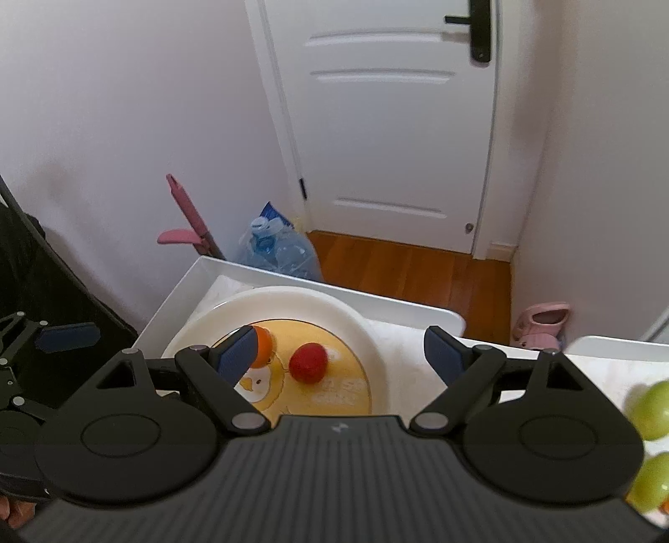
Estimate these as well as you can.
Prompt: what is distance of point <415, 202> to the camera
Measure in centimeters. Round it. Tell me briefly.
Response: The range from the camera to point <415, 202> is 122 cm.

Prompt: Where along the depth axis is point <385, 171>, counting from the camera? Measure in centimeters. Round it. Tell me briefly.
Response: Point <385, 171> sits 116 cm from the camera.

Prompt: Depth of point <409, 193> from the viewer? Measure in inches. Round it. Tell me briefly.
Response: The depth of point <409, 193> is 47 in.

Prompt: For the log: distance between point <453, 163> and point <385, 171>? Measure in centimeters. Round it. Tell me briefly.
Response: As the crow flies, point <453, 163> to point <385, 171> is 26 cm.

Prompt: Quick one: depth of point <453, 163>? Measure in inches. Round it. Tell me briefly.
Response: The distance from the camera to point <453, 163> is 41 in.

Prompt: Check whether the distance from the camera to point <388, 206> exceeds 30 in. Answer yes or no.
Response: yes

